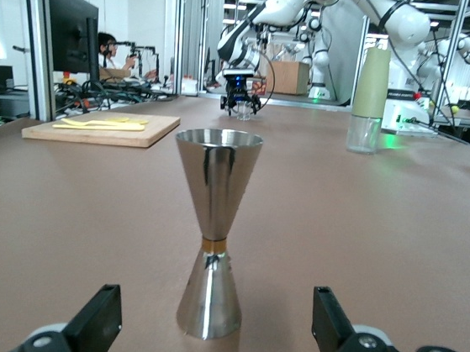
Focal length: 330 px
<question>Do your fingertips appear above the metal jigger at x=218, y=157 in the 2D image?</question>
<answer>No.</answer>
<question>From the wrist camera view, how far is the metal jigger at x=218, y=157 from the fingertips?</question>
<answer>6.8 cm.</answer>
